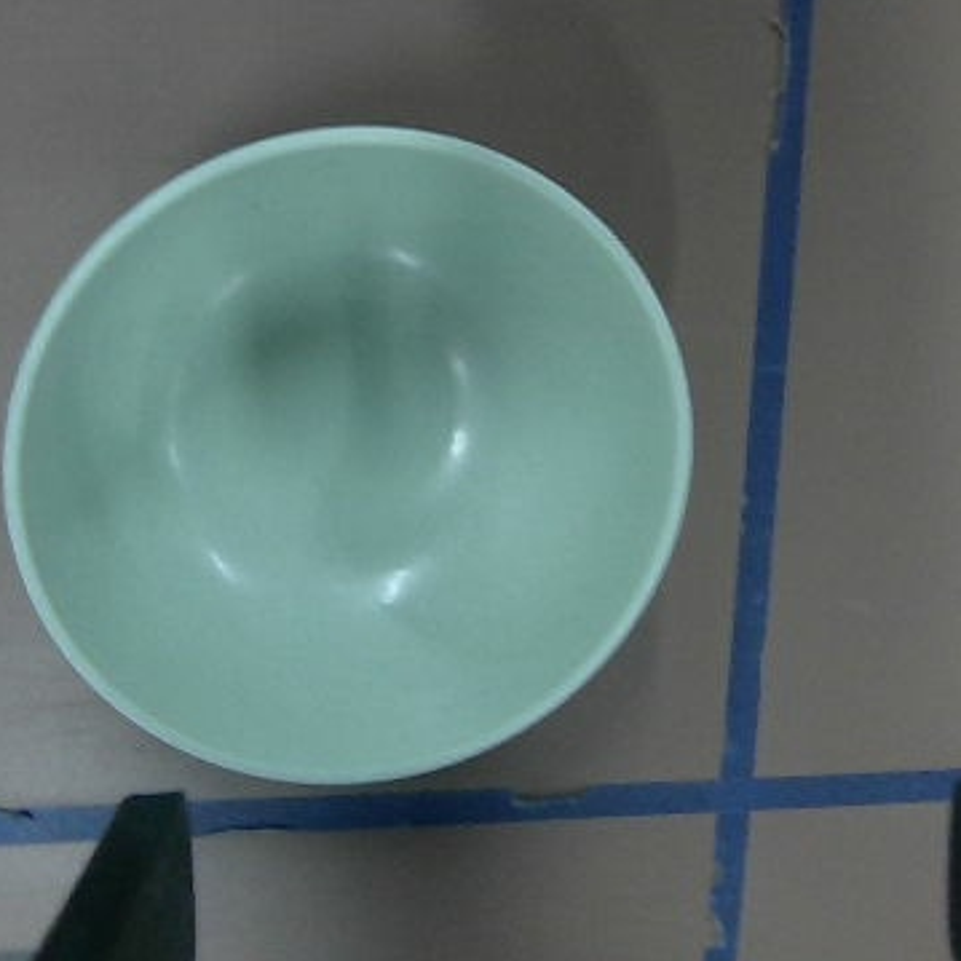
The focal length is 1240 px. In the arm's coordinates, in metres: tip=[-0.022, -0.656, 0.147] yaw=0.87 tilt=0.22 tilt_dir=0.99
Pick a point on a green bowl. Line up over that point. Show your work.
Green bowl: at (346, 424)
Where the gripper would land: (385, 551)
Error right in the picture ≈ -0.009 m
Error up in the picture ≈ 0.032 m
Picture right, in the arm's axes = (cos(yaw), sin(yaw)) = (cos(0.87), sin(0.87)) = (0.645, 0.764)
Picture up, in the arm's axes = (-sin(yaw), cos(yaw)) = (-0.764, 0.645)
Move = error right × picture right + error up × picture up = -0.009 × (0.645, 0.764) + 0.032 × (-0.764, 0.645) = (-0.030, 0.014) m
Goal = tip + move = (-0.022, -0.656) + (-0.030, 0.014) = (-0.052, -0.642) m
Distance to move = √((-0.030)² + 0.014²) = 0.033 m
Lined up already (within 0.02 m)? 0.033 ≥ 0.02, so no
